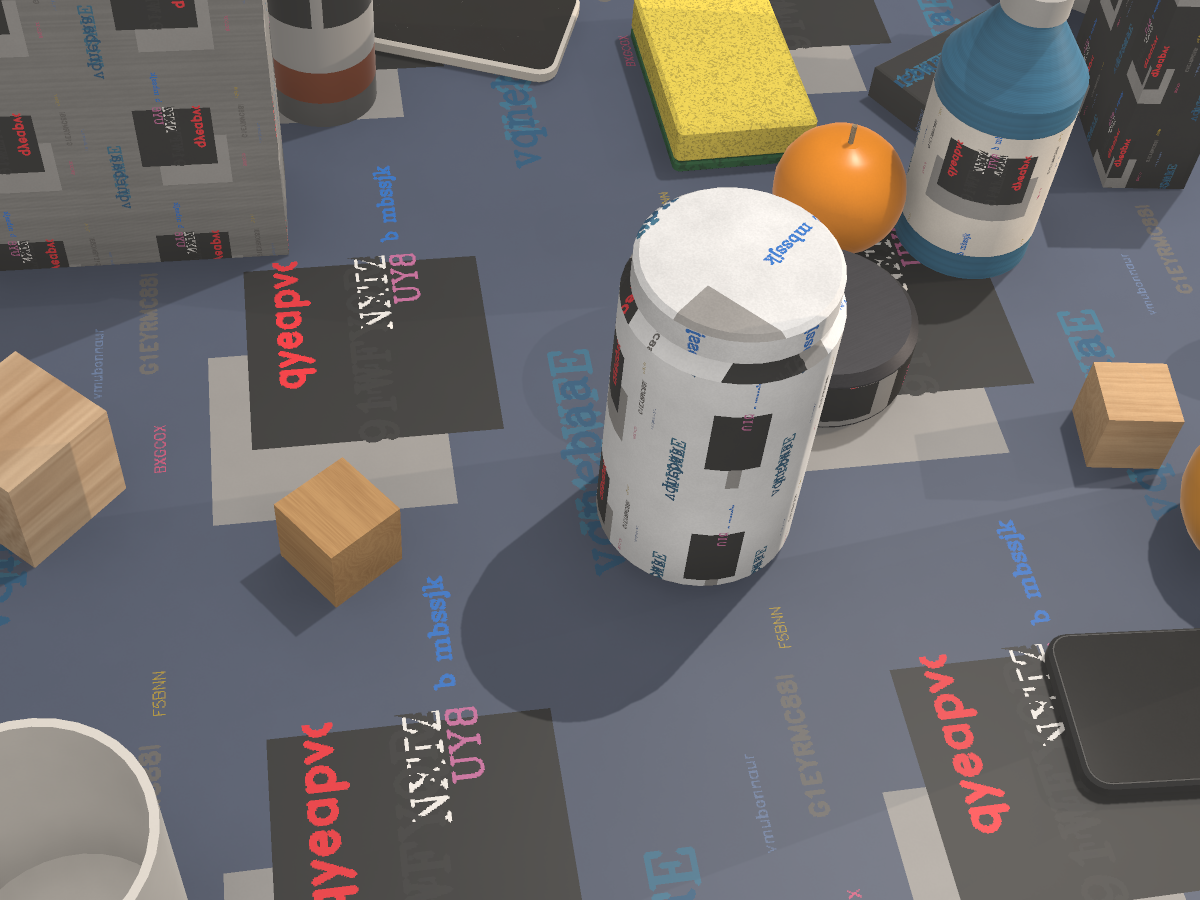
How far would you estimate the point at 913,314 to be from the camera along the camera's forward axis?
739 millimetres

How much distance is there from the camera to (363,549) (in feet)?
2.141

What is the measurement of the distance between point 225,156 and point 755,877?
377 mm

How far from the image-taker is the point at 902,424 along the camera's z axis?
744 mm

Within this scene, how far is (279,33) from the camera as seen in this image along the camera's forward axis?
2.621 feet

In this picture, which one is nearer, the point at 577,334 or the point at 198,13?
the point at 198,13

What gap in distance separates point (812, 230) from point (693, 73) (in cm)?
26.9

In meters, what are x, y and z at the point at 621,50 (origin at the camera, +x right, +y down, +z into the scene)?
(0.011, -0.212, 0.891)

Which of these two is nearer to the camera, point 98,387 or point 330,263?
point 98,387

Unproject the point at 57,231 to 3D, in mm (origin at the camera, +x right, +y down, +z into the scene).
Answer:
(-242, -97, 749)

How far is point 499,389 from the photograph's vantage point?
0.740 meters

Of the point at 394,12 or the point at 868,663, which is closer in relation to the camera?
the point at 868,663

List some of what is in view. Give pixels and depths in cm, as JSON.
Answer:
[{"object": "block", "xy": [339, 531], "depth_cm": 64.6}]

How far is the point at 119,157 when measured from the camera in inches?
28.39

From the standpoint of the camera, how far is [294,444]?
714 mm

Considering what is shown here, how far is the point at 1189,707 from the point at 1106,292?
0.231m

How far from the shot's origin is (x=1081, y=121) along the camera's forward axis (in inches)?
34.59

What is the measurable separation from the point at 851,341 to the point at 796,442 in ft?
0.390
